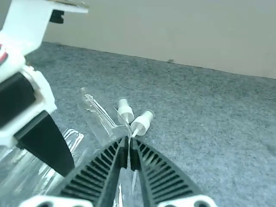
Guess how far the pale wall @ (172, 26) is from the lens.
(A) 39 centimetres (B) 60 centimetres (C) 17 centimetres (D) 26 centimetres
A
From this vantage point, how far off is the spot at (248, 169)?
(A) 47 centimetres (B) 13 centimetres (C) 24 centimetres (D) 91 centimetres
C
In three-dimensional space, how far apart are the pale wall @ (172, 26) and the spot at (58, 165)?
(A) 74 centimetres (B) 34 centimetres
B
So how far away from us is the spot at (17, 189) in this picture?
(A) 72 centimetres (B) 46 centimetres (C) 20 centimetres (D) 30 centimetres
C
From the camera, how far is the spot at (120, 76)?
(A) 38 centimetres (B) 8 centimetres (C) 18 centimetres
A
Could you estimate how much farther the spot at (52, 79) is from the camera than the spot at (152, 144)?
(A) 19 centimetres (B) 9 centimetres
B
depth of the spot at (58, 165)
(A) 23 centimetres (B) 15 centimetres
B
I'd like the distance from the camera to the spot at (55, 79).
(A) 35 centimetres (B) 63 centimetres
A
